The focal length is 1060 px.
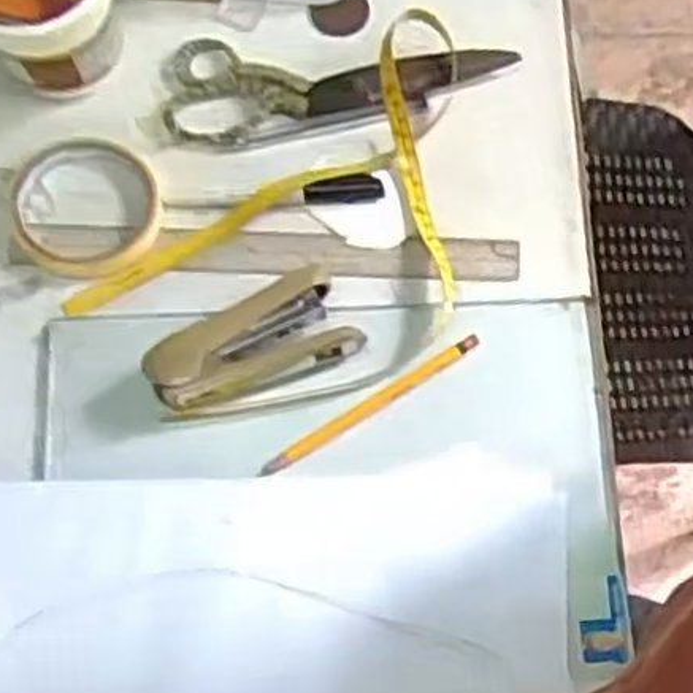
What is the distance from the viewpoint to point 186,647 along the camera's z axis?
58.4 cm

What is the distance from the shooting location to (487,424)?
0.63m

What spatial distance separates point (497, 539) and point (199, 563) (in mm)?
168

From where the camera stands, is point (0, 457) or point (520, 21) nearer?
point (0, 457)

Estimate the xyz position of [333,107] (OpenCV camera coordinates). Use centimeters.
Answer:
(-0.5, -14.8, 70.9)

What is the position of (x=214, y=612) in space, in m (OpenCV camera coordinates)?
(-0.073, 0.147, 0.591)

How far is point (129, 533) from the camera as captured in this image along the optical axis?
24.13 inches

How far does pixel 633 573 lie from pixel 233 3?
862 millimetres

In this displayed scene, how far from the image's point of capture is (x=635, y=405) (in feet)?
3.07

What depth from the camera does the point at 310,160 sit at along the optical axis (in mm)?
697

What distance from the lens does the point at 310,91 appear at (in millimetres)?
709

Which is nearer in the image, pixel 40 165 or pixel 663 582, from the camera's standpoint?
pixel 40 165

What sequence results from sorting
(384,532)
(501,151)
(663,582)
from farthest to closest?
(663,582), (501,151), (384,532)

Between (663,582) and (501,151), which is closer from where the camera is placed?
(501,151)

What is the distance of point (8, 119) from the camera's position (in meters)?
0.72

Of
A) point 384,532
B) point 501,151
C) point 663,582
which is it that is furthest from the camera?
point 663,582

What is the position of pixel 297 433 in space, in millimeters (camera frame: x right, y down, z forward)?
(-28, 51, 629)

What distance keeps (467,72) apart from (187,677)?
1.352ft

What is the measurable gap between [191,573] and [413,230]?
0.814 feet

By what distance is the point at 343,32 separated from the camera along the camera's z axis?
0.74m

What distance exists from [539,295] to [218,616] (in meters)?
0.27

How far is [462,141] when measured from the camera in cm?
70.1

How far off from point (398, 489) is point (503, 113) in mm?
259
